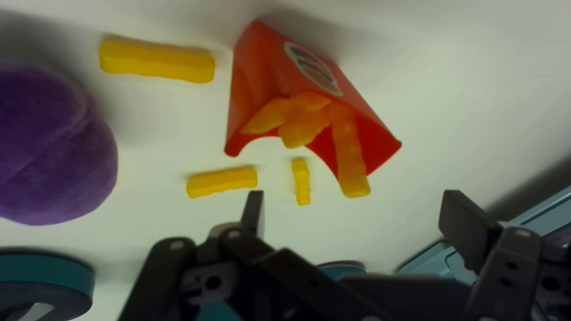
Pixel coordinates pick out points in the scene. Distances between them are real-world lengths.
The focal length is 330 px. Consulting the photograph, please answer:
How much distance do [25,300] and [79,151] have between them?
0.719 ft

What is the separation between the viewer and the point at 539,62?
8.87 inches

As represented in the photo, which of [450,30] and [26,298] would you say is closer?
[450,30]

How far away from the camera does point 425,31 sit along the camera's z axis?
0.187m

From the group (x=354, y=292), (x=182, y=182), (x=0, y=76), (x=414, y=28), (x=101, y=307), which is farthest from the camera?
(x=101, y=307)

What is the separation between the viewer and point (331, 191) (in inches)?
11.99

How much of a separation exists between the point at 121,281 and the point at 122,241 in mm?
92

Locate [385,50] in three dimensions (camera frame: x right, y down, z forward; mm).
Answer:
(58, -65, 192)

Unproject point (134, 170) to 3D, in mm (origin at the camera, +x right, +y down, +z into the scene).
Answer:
(-107, 6, 229)

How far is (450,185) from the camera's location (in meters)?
0.344

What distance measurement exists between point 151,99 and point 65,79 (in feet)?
0.151

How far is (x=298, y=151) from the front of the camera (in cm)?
24.8

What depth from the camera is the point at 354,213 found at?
0.349 m

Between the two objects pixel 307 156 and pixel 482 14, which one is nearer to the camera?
pixel 482 14

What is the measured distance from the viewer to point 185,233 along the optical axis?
309 mm

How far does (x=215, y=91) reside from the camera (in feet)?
0.626

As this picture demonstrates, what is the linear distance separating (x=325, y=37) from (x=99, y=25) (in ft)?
0.362

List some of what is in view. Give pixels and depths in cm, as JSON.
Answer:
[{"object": "purple toy", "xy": [54, 147], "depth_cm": 13.7}, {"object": "red container", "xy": [278, 79], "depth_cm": 12.7}]
